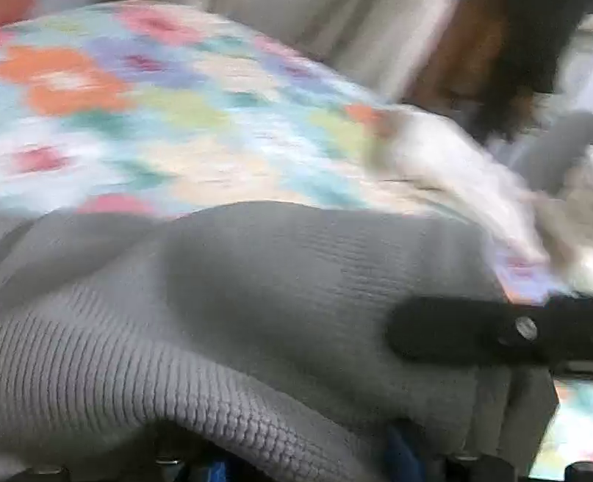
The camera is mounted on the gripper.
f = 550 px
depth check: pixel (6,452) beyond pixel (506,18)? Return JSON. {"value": false}
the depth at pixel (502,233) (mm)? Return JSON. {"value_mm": 705}
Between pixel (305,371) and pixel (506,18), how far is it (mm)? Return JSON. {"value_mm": 1337}
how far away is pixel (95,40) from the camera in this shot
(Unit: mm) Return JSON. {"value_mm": 660}
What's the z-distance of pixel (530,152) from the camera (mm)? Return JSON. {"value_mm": 1595}
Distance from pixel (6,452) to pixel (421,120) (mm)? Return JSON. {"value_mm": 910}
